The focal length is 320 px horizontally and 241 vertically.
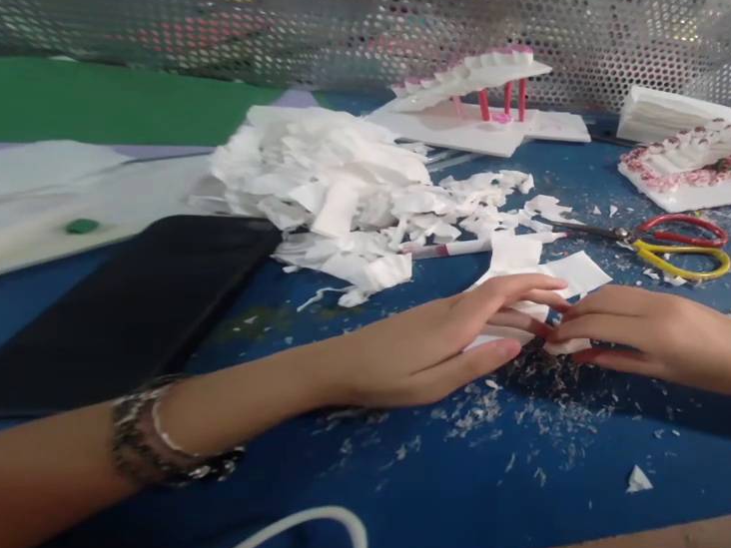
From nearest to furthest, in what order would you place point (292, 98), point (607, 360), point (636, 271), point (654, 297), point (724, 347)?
point (724, 347) < point (654, 297) < point (607, 360) < point (636, 271) < point (292, 98)

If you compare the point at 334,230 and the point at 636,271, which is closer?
the point at 636,271

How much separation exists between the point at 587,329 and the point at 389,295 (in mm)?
148

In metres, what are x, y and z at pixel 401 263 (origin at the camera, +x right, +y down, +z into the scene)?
(0.020, -0.009, 0.249)

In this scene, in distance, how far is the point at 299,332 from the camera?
258 millimetres

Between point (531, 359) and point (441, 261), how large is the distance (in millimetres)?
123

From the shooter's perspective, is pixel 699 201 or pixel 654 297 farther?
pixel 699 201

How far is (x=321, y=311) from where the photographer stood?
0.26 m

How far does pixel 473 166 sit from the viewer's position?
337 millimetres

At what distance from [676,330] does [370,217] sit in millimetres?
243

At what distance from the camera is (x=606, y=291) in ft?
0.47

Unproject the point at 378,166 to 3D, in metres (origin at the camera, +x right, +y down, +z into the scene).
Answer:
(0.007, -0.114, 0.293)

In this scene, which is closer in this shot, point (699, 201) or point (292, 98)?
point (699, 201)

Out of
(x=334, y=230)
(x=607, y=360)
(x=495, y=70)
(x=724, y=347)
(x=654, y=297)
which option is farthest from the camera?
(x=495, y=70)

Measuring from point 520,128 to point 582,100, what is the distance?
14.0 centimetres

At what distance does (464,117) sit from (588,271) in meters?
0.31

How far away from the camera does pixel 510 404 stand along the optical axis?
0.579 ft

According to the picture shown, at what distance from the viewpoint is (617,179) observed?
0.28 metres

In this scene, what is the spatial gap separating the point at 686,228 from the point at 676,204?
3.8 cm

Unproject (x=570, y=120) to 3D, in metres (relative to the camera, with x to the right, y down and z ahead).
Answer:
(0.230, -0.272, 0.351)

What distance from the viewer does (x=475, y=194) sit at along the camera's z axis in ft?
0.94

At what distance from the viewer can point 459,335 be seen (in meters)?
0.15

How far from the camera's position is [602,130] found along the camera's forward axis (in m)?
0.34
